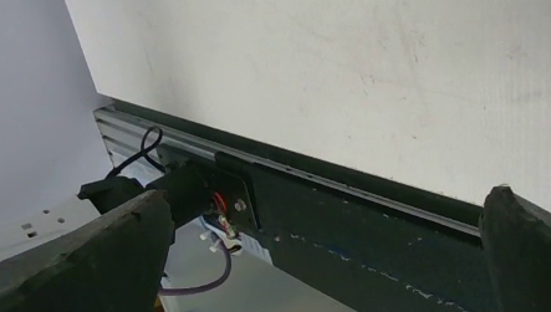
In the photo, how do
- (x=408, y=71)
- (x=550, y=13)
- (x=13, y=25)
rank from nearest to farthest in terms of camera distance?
(x=550, y=13) → (x=408, y=71) → (x=13, y=25)

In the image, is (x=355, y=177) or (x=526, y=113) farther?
(x=355, y=177)

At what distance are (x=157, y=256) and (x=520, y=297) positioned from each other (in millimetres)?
89

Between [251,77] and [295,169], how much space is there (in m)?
0.100

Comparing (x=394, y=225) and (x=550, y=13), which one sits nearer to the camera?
(x=550, y=13)

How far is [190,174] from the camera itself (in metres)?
0.649

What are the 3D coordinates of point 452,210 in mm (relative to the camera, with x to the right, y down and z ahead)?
(129, 40, 382)

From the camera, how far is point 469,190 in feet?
1.151

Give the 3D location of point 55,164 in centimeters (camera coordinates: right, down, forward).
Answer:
(-33.7, 1.2, 86.7)

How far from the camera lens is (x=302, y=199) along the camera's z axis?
517mm

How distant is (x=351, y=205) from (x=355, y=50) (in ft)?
0.473

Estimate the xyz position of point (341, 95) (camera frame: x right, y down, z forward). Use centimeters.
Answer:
(5.1, -4.7, 41.1)

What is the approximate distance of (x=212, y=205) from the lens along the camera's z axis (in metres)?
0.655

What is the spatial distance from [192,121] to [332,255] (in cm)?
24.2

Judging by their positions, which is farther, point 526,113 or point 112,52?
point 112,52

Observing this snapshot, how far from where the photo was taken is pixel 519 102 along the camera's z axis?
0.295 m

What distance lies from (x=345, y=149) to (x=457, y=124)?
4.58 inches

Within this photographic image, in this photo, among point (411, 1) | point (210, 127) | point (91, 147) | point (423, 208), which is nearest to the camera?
point (411, 1)

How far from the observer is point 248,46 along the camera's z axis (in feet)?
1.573

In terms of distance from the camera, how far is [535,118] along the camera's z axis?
291 mm

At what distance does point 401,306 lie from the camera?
1.525 feet

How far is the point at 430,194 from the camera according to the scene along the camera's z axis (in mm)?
396

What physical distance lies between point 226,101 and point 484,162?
0.289 meters
